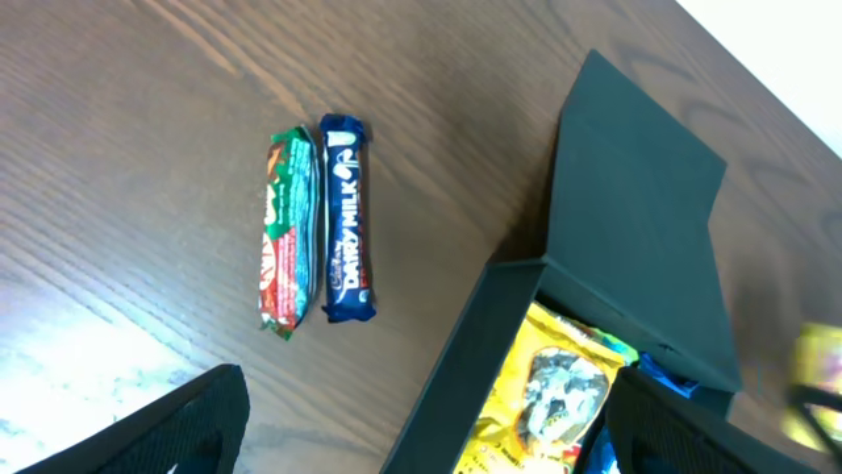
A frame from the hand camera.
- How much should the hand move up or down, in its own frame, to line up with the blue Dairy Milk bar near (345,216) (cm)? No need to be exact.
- 4 cm down
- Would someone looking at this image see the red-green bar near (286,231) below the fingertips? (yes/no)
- no
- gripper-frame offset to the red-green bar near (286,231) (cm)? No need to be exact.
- 9 cm to the left, then 4 cm down, then 18 cm forward
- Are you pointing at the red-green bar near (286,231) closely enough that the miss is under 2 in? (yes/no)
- no
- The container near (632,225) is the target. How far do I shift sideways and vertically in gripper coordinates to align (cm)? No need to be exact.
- 17 cm to the right, then 7 cm down
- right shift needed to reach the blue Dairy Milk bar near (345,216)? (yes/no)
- no
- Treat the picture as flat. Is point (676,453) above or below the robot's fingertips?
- below
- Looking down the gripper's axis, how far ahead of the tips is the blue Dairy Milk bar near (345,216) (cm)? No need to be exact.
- approximately 20 cm
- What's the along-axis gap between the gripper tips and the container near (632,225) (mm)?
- approximately 252 mm
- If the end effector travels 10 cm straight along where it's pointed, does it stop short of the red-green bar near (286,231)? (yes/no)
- yes
